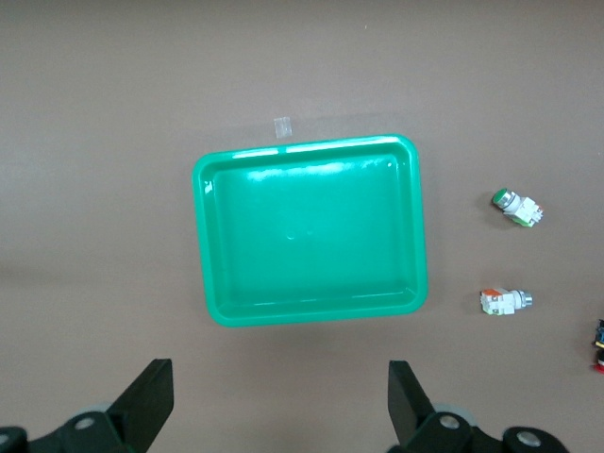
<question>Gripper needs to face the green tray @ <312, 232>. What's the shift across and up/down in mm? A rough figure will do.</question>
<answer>22 mm right, 24 mm up</answer>
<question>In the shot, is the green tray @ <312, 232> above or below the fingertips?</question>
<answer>above</answer>
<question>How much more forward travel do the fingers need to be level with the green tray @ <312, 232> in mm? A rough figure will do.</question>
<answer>405 mm</answer>
